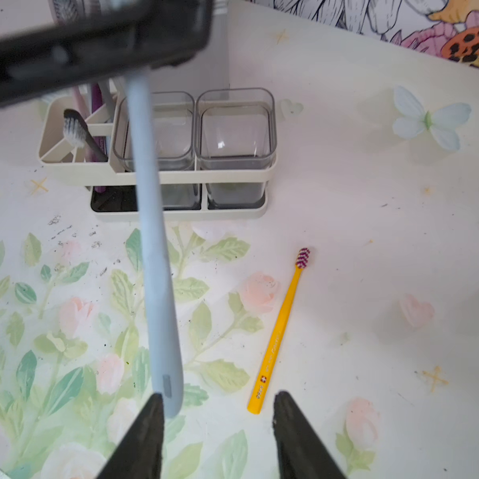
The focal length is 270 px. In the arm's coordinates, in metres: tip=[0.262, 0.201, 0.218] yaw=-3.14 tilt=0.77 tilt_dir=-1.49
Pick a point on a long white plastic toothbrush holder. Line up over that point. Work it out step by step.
Long white plastic toothbrush holder: pixel (191, 176)
Spot straight below the gripper: (232, 361)
Error right in the image ≈ -0.038 m
Error up in the image ≈ 0.160 m
Image right, in the arm's axes = (cos(yaw), sin(yaw)) = (cos(-3.14), sin(-3.14)) = (-1.000, -0.002)
Image up, in the arm's axes = (-sin(yaw), cos(yaw)) = (0.002, -1.000)
Move = error right * image right + error up * image up = -0.038 * (-1.000, -0.002) + 0.160 * (0.002, -1.000) = (0.038, -0.160) m
Goal = tip + move = (0.262, 0.201) + (0.038, -0.160) = (0.300, 0.041) m
Length of the move = sqrt(0.038^2 + (-0.160)^2) = 0.164 m
Already lined up (within 0.02 m)? 0.164 >= 0.02, so no
